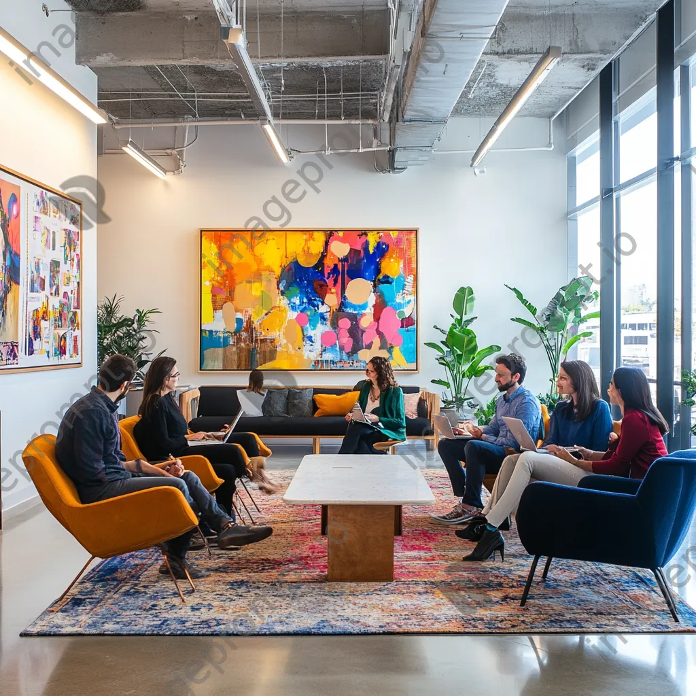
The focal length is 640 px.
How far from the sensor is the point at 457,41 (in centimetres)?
482

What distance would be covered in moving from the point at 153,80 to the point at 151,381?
4.79m

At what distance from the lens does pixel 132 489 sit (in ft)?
10.8

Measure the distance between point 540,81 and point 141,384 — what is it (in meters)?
5.61

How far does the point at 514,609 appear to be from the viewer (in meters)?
3.14

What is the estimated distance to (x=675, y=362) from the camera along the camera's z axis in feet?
19.2

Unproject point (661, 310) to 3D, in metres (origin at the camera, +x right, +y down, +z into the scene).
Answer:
(2.91, -0.34, 5.90)

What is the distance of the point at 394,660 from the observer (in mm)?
2637

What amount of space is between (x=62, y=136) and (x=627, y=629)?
5794 mm

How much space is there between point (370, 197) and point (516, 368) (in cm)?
454

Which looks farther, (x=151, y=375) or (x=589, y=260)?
(x=589, y=260)

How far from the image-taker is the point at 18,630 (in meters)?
2.89

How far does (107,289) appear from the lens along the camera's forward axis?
8.59 m

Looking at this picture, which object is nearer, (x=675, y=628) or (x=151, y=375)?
(x=675, y=628)

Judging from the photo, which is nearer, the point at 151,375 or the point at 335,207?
the point at 151,375

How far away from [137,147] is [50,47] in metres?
1.48

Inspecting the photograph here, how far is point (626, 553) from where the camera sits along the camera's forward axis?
118 inches

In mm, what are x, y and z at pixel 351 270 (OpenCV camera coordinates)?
(41, -1023, 8445)

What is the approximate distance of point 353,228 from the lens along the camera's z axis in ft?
27.8

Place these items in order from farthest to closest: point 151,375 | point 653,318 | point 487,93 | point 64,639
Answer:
point 487,93
point 653,318
point 151,375
point 64,639

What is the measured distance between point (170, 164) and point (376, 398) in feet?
15.8

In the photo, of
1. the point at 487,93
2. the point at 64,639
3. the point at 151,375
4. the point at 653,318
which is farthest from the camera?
the point at 487,93

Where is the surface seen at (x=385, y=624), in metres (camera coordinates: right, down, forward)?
(0.17, 1.28, 2.95)
